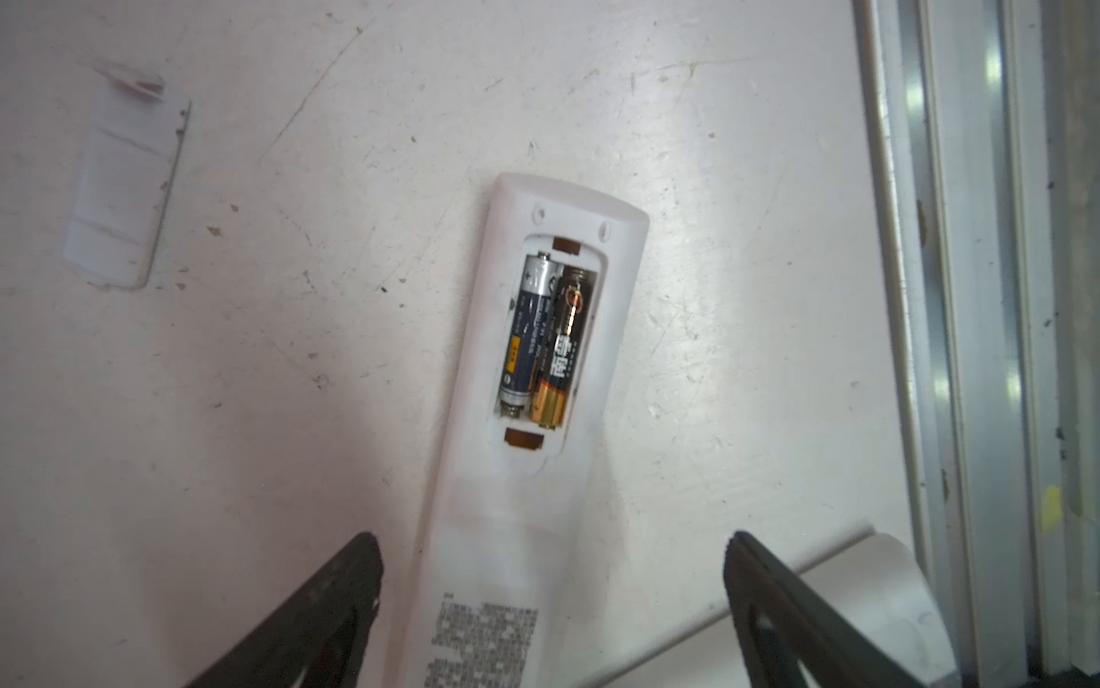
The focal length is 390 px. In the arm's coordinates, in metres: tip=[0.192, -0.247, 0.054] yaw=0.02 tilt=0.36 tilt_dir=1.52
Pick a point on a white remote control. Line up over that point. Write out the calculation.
White remote control: pixel (523, 476)
Where the gripper would land: (547, 500)
Offset right in the picture ≈ -0.007 m
Offset up in the picture ≈ 0.007 m
Picture right, in the arm's axes = (cos(yaw), sin(yaw)) = (cos(0.02), sin(0.02)) = (1.000, 0.020)
Picture up, in the arm's axes = (-sin(yaw), cos(yaw)) = (-0.020, 1.000)
Move = offset right · picture right + offset up · picture up = -0.007 · (1.000, 0.020) + 0.007 · (-0.020, 1.000) = (-0.007, 0.007) m
New position = tip + move = (0.192, -0.247) + (-0.007, 0.007) = (0.185, -0.240) m
Length of the move = √((-0.007)² + 0.007²) = 0.010 m
Lined up already (within 0.02 m)? 0.010 < 0.02, so yes
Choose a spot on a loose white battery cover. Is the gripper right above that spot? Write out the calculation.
Loose white battery cover: pixel (122, 185)
Where the gripper would land: (547, 500)
Offset right in the picture ≈ -0.131 m
Offset up in the picture ≈ 0.093 m
Picture right, in the arm's axes = (cos(yaw), sin(yaw)) = (cos(0.02), sin(0.02)) = (1.000, 0.020)
Picture up, in the arm's axes = (-sin(yaw), cos(yaw)) = (-0.020, 1.000)
Move = offset right · picture right + offset up · picture up = -0.131 · (1.000, 0.020) + 0.093 · (-0.020, 1.000) = (-0.133, 0.090) m
New position = tip + move = (0.192, -0.247) + (-0.133, 0.090) = (0.059, -0.157) m
Length of the move = √((-0.133)² + 0.090²) = 0.161 m
Lined up (within 0.02 m)? 0.161 ≥ 0.02, so no
